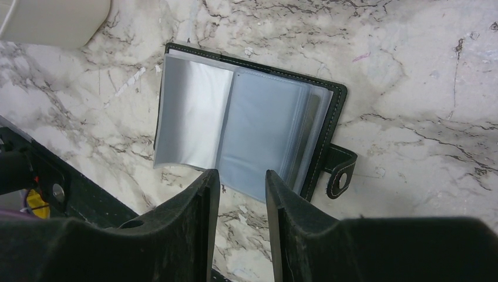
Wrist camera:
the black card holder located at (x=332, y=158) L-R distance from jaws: right 6.4cm
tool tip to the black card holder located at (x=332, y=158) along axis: 2.6cm
